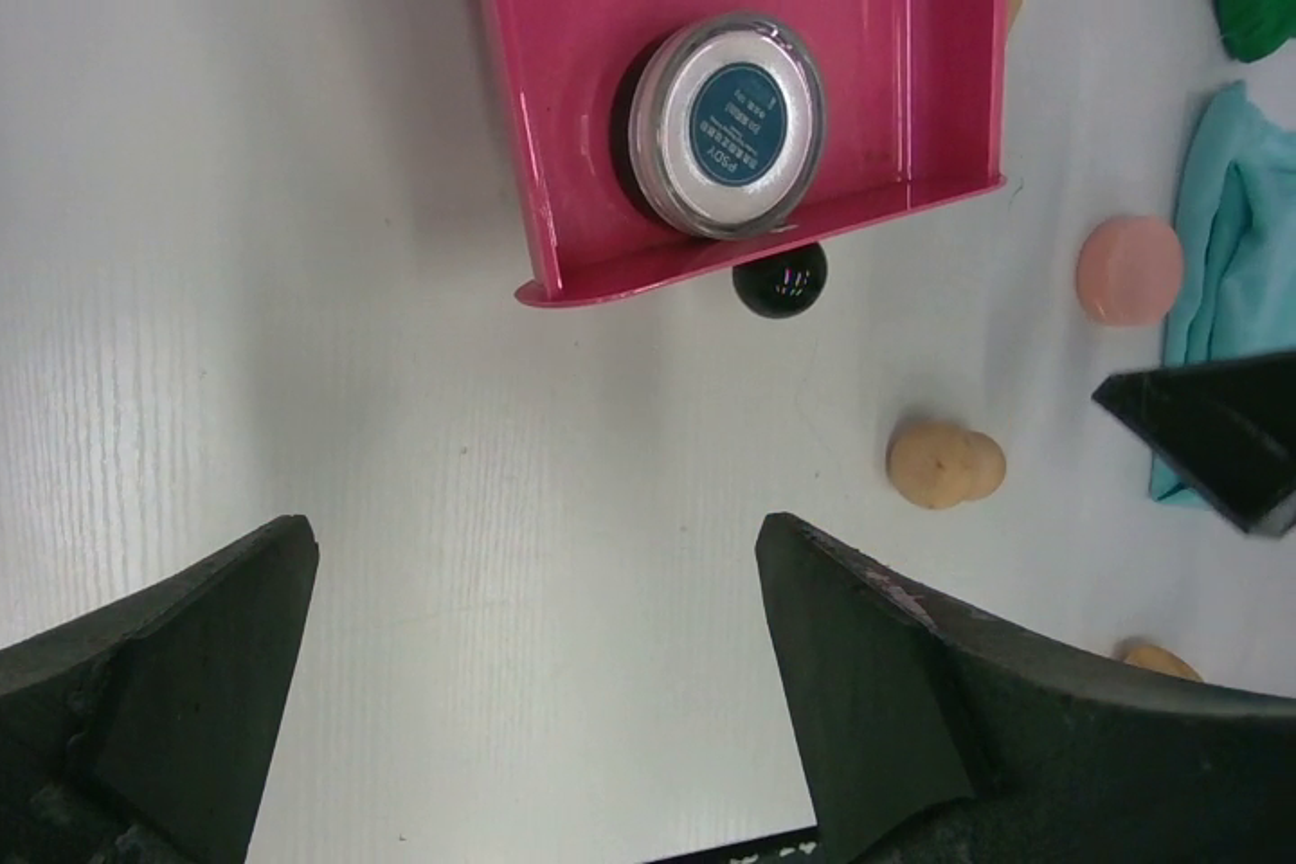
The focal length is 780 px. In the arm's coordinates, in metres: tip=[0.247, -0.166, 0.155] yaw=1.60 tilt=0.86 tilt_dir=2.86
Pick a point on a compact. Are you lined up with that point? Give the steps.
Compact: pixel (726, 117)
Where the gripper would land if lowered straight down: (407, 459)
Error right in the picture ~ 0.079 m
Error up in the picture ~ 0.105 m
Picture right, in the arm's axes = (cos(yaw), sin(yaw)) = (cos(1.60), sin(1.60)) = (-0.029, 1.000)
Picture up, in the arm's axes = (-sin(yaw), cos(yaw)) = (-1.000, -0.029)
Move = error right * picture right + error up * picture up = 0.079 * (-0.029, 1.000) + 0.105 * (-1.000, -0.029) = (-0.107, 0.076) m
Target = tip + move = (0.247, -0.166) + (-0.107, 0.076) = (0.140, -0.090) m
Length of the move = sqrt((-0.107)**2 + 0.076**2) = 0.131 m
Lined up (within 0.02 m)? 0.131 >= 0.02, so no
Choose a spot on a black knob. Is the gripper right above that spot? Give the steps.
Black knob: pixel (778, 283)
Where the gripper would land if lowered straight down: (407, 459)
Error right in the picture ~ 0.106 m
Error up in the picture ~ 0.060 m
Picture right, in the arm's axes = (cos(yaw), sin(yaw)) = (cos(1.60), sin(1.60)) = (-0.029, 1.000)
Picture up, in the arm's axes = (-sin(yaw), cos(yaw)) = (-1.000, -0.029)
Move = error right * picture right + error up * picture up = 0.106 * (-0.029, 1.000) + 0.060 * (-1.000, -0.029) = (-0.063, 0.104) m
Target = tip + move = (0.247, -0.166) + (-0.063, 0.104) = (0.184, -0.062) m
Length of the move = sqrt((-0.063)**2 + 0.104**2) = 0.122 m
Lined up (within 0.02 m)? 0.122 >= 0.02, so no
